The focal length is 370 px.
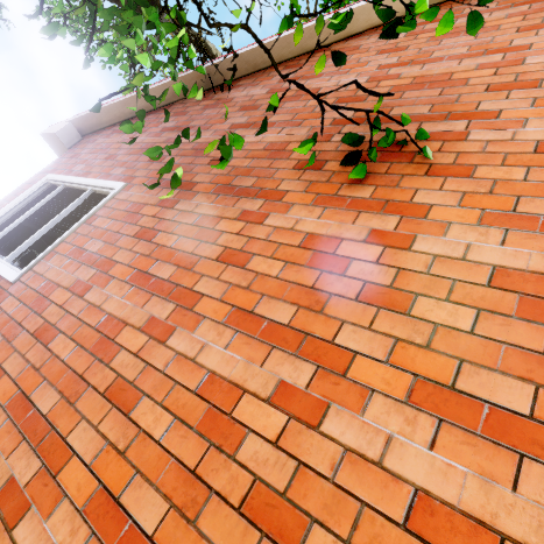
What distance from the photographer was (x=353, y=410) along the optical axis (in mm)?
1507

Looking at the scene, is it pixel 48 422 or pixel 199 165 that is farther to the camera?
pixel 199 165

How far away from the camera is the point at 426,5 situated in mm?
1944

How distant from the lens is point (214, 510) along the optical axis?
1440 millimetres

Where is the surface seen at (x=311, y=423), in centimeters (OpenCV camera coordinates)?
(15, 59, 153)

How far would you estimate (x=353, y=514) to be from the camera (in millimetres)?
1289

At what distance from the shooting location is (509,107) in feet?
8.01

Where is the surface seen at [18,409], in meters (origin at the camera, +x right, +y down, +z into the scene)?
(-1.46, 0.78, 2.15)

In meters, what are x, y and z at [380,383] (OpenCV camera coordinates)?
(0.43, 0.44, 1.54)

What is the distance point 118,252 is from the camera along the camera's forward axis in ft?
9.66

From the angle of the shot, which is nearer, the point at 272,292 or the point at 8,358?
the point at 272,292

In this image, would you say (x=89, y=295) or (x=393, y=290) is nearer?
(x=393, y=290)

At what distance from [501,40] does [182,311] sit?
3.44 m

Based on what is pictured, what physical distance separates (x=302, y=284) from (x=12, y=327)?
2233mm

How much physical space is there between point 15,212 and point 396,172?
4.72m

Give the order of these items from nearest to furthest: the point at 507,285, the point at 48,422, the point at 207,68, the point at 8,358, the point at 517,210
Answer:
1. the point at 507,285
2. the point at 517,210
3. the point at 48,422
4. the point at 8,358
5. the point at 207,68

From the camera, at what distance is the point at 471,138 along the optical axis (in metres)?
2.37

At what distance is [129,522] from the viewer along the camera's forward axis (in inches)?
59.7

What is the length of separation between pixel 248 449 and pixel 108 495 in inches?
25.3

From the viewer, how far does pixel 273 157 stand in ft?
10.2

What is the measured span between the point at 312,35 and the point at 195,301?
401 centimetres

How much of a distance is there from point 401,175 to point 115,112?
4793 mm

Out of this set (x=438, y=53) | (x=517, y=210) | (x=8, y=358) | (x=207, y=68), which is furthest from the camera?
(x=207, y=68)
